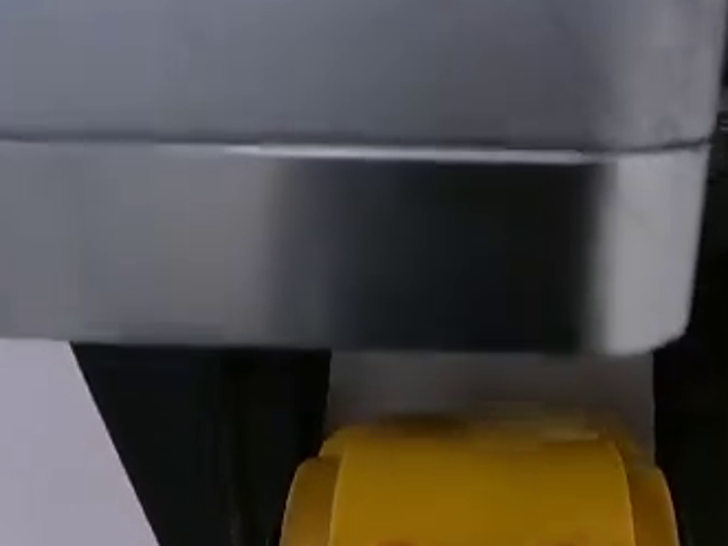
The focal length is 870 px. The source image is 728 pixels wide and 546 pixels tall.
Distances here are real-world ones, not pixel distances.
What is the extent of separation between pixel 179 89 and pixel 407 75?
0.01 metres

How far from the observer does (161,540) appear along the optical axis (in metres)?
0.11

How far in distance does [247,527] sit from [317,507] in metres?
0.01

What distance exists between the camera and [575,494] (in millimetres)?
94

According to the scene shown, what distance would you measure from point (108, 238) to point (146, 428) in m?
0.06

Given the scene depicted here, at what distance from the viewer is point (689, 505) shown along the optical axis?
0.359ft

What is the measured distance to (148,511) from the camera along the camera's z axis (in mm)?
109

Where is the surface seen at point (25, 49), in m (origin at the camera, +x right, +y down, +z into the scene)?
(-0.017, -0.011, 0.047)

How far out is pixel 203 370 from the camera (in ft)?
0.33

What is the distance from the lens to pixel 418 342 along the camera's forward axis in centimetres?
5.1

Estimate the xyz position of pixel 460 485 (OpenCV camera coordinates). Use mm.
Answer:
(11, 24, 97)

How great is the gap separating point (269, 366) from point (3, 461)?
0.08 meters

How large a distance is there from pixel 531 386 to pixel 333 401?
3.7 cm

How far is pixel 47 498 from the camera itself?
6.33 inches

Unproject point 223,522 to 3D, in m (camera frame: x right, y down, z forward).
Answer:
(-0.017, 0.031, 0.108)

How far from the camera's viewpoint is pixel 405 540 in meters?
0.09

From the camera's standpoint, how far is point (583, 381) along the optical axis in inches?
6.25

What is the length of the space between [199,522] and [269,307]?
66 mm
